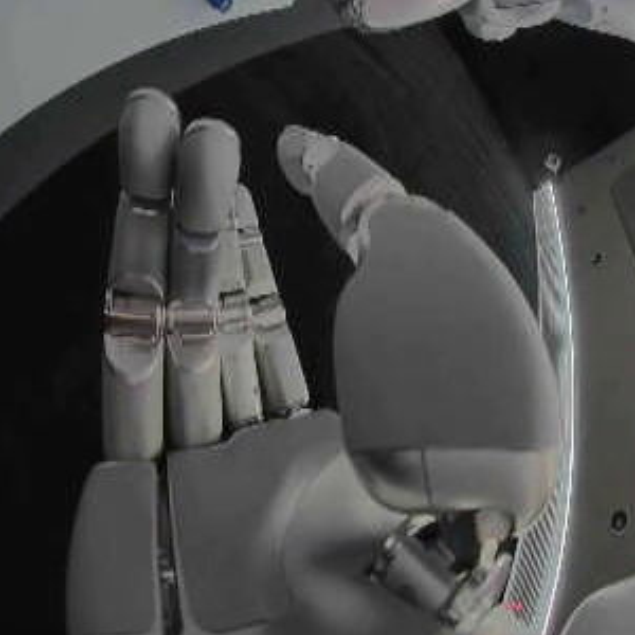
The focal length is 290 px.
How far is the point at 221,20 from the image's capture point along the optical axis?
22.3cm

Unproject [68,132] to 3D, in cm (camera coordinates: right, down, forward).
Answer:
(-23.3, -12.5, 17.7)

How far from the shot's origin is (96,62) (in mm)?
144

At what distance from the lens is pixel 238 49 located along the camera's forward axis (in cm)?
30.8

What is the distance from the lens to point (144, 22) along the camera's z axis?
0.152m

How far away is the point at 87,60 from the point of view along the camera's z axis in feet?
0.445

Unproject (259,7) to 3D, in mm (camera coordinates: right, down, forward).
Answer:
(-72, -298, 254)

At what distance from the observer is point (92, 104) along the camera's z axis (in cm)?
18.0

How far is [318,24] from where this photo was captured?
42.2 centimetres

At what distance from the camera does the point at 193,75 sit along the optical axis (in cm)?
27.8

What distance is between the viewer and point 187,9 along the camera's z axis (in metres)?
0.177
